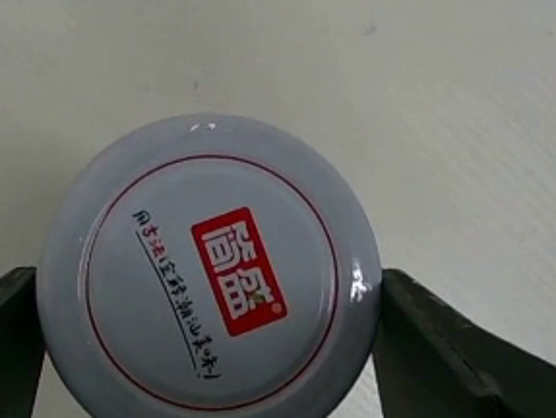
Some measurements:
Question: Between the surface at x=533, y=360 and the surface at x=438, y=287, what's the distance in cm?
Answer: 14.8 cm

Question: Give me the range from the camera to the surface at x=339, y=140. Give it in cm.
Answer: 24.5 cm

Question: Given the surface at x=438, y=287 and the surface at x=533, y=360, return the one closer to the camera.
Answer: the surface at x=533, y=360

Question: From the camera's point of view, is the surface at x=183, y=260 or the surface at x=144, y=89 farther away?
Answer: the surface at x=144, y=89

